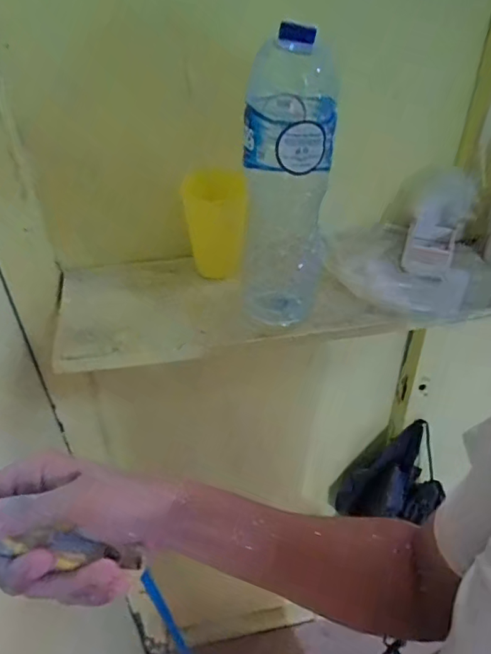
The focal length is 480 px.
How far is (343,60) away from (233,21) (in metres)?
0.125

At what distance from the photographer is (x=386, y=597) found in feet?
1.220

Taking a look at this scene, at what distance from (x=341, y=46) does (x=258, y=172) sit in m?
0.128

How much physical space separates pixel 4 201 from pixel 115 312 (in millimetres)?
173

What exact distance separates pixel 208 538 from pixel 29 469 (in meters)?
0.131

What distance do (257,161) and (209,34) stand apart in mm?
147

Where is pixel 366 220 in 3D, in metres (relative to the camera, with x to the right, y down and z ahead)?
(0.200, -0.175, 0.794)

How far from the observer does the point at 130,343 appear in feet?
1.746

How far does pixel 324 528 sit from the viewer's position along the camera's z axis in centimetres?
38.0

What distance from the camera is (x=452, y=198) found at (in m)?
0.652

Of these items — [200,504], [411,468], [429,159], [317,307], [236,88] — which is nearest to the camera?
[200,504]

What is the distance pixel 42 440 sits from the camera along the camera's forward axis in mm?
739

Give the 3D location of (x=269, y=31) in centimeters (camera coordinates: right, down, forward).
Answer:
(2.0, -24.7, 40.3)

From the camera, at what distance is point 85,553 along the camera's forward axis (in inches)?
11.46

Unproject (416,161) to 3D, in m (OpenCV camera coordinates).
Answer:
(0.219, -0.212, 0.619)

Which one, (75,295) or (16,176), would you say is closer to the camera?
(16,176)

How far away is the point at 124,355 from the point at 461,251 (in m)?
0.473

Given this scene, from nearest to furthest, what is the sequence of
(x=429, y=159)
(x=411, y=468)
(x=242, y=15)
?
(x=242, y=15)
(x=429, y=159)
(x=411, y=468)

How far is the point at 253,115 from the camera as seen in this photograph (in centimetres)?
41.9

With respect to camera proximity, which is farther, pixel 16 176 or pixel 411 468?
pixel 411 468

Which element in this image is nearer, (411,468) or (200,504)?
(200,504)

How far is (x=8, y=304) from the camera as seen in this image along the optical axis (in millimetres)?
617

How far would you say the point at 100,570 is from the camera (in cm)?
29.0
